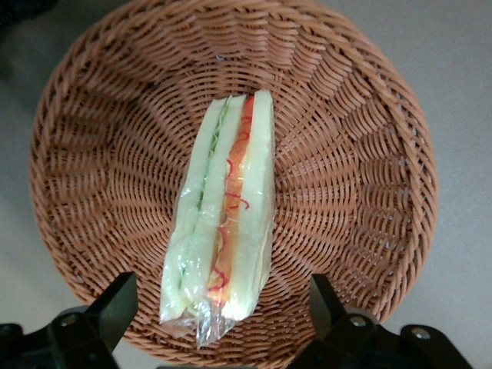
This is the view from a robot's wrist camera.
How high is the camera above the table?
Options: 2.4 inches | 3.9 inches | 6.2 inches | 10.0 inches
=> 10.0 inches
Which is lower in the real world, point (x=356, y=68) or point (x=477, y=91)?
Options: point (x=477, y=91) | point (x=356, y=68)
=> point (x=477, y=91)
